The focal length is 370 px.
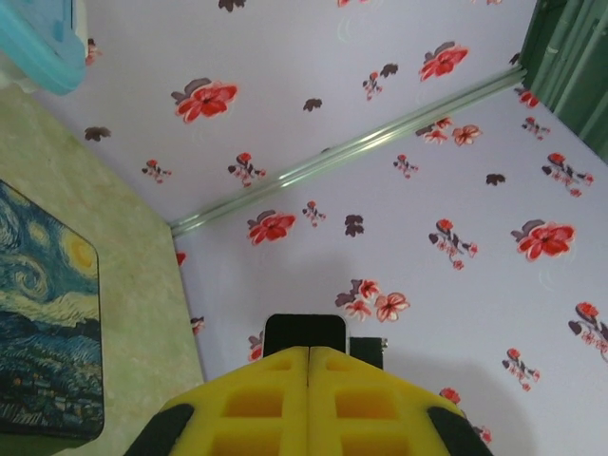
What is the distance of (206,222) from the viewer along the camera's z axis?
35.97 inches

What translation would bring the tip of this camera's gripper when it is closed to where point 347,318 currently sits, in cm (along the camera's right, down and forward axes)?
(8.6, 15.3, 65.4)

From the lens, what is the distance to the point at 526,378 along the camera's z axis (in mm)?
643

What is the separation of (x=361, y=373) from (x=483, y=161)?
888mm

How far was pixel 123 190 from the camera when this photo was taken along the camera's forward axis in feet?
2.298

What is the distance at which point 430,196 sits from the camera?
83.7 centimetres

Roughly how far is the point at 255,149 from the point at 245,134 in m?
0.052

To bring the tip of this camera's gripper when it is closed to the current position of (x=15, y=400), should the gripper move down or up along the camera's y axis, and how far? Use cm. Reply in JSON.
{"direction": "down", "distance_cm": 6.9}

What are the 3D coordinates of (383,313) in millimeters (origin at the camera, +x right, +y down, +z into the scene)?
(158, 171, 741)

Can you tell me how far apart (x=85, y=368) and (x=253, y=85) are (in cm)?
56.2

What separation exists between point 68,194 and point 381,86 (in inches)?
25.18

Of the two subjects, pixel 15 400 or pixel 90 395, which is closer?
pixel 15 400

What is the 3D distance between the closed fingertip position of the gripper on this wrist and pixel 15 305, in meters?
0.239

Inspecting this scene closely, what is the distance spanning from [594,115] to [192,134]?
7.739ft

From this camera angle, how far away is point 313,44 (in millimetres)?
674

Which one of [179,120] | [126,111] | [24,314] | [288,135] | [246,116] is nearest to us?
[24,314]

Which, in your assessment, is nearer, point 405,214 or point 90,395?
point 90,395

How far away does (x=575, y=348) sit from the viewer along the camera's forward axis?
649 millimetres

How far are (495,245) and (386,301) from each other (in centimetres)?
25.3

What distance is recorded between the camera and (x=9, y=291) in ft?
0.787

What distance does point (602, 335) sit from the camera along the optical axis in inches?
25.59

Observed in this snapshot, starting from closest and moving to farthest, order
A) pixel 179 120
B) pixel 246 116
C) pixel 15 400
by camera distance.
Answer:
pixel 15 400 < pixel 179 120 < pixel 246 116

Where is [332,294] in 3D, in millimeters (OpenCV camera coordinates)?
(58, 140, 778)

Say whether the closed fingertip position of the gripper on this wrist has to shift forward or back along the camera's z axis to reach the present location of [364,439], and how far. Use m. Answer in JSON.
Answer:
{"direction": "back", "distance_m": 0.038}

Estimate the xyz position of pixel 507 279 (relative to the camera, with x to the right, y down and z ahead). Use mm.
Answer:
(398, 102, 725)

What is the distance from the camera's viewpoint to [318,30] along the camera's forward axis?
0.657 m

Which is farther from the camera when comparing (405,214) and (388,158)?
(388,158)
